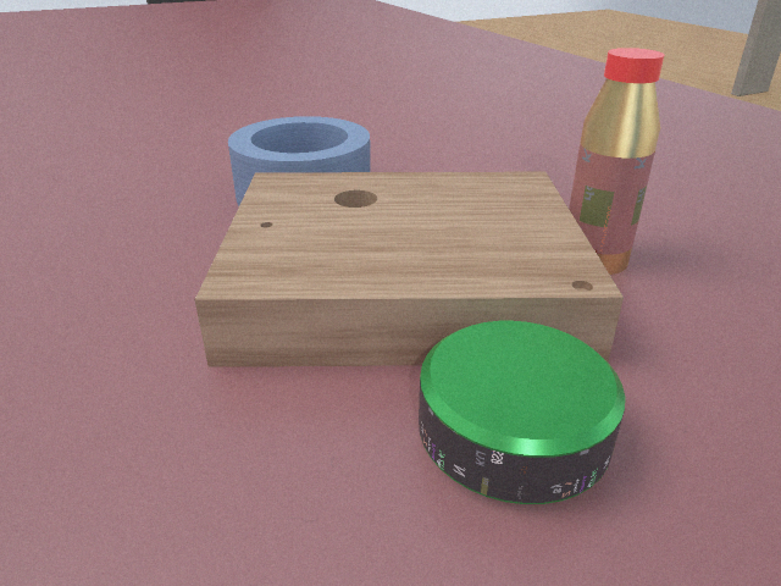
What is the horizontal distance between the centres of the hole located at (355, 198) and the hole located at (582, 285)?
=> 0.16 metres.
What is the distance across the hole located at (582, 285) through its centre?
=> 0.01 metres.
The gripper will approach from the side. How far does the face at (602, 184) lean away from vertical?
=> 0 deg.
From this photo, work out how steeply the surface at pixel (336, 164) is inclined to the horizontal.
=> 89 deg.
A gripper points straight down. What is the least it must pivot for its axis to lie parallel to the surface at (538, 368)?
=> 90 deg.
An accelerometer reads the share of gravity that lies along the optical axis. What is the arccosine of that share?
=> 58 deg.
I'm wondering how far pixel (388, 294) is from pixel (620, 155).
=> 0.17 metres.
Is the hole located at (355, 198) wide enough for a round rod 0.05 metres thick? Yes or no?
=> No.
